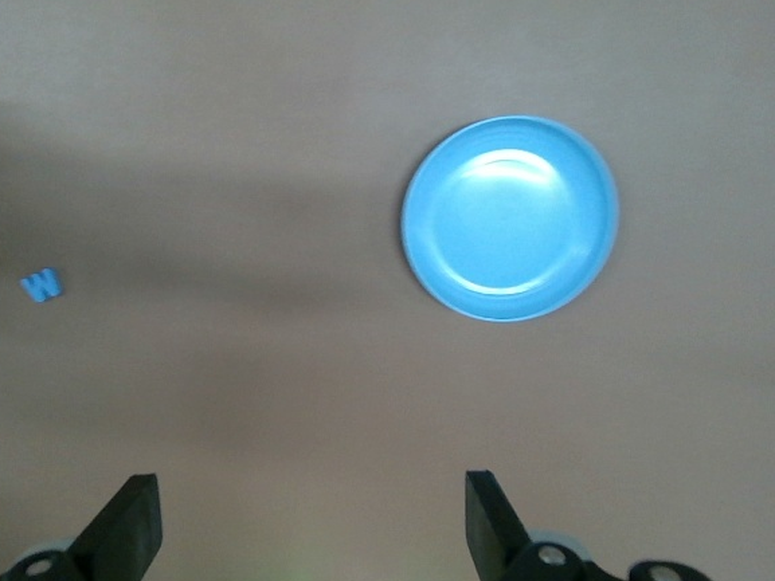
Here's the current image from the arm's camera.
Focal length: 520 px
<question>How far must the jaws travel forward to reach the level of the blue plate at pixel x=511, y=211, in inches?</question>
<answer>13.9 inches</answer>
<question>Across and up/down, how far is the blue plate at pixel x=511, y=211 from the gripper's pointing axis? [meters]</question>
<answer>Right by 0.173 meters, up by 0.097 meters</answer>
